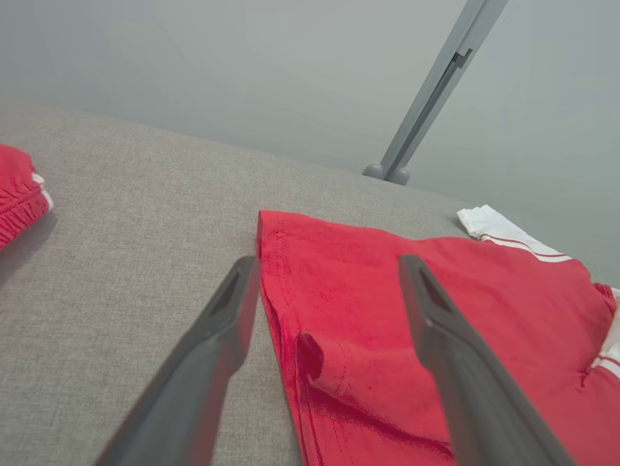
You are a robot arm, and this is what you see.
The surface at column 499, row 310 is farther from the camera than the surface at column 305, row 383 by 9.4 centimetres.
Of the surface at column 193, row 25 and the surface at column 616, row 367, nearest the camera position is the surface at column 616, row 367.
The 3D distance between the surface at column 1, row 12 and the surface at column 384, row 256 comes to 64.4 centimetres.
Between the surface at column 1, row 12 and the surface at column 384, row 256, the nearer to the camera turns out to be the surface at column 384, row 256.
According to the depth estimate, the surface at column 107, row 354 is 19.8 centimetres from the camera.
